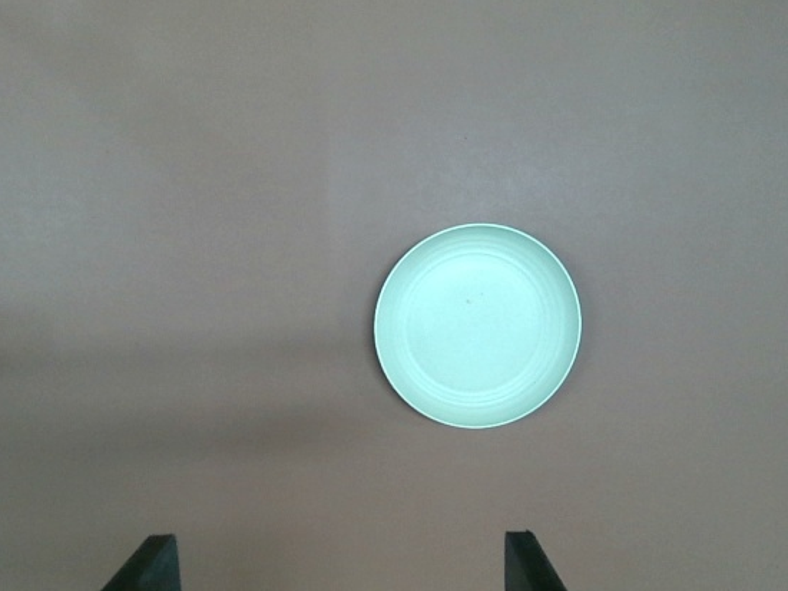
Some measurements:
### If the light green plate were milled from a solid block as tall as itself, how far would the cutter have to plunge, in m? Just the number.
0.014

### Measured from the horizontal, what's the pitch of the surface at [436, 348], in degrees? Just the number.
2

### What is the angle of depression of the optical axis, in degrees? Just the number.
86

